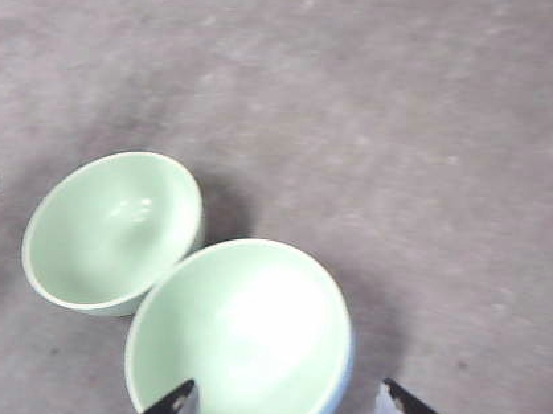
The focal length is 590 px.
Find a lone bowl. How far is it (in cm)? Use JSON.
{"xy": [114, 229], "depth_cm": 49.8}
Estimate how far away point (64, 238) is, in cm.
46.2
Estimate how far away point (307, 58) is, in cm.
54.9
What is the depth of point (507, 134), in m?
0.459
